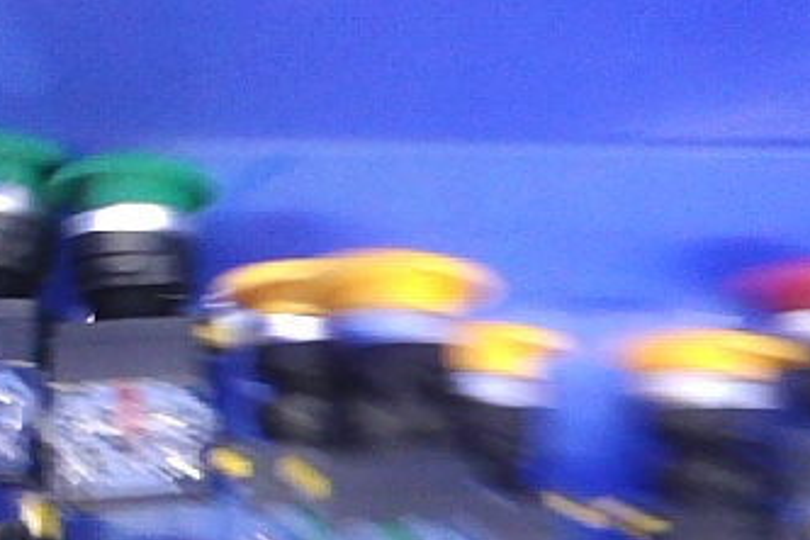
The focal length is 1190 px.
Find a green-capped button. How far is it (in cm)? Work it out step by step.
Position in the image: (115, 178)
Endpoints: (52, 180), (210, 183)
Span in pixels = sqrt((210 - 52)^2 + (183 - 180)^2) = 158 px
Physical span ≈ 3.4 cm
Depth = focal length * physical span / span in pixels = 1190 * 3.4 / 158 = 25.6 cm
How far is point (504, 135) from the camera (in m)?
0.299
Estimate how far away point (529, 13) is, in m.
0.249
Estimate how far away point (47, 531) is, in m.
0.247
